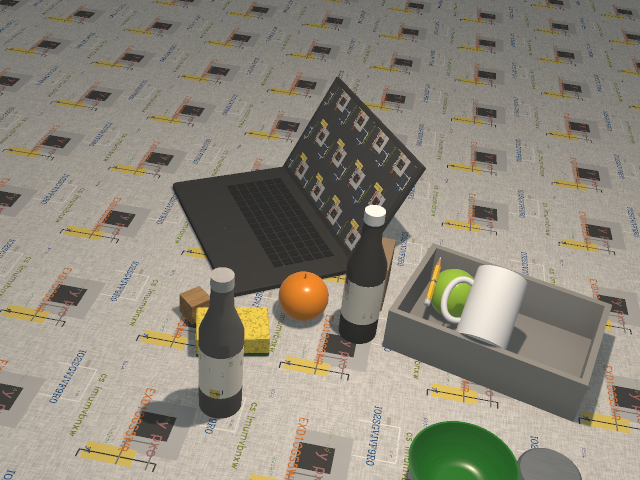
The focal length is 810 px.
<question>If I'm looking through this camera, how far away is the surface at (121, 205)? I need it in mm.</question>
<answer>~1498 millimeters.</answer>
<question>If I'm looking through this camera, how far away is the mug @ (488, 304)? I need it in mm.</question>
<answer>~1175 millimeters.</answer>
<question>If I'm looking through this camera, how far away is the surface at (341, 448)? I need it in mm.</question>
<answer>~1087 millimeters.</answer>
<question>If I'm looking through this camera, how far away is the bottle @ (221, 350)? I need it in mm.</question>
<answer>~1033 millimeters.</answer>
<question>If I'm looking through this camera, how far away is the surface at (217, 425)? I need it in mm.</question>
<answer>~1100 millimeters.</answer>
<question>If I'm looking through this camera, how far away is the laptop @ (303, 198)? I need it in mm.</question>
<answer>~1548 millimeters.</answer>
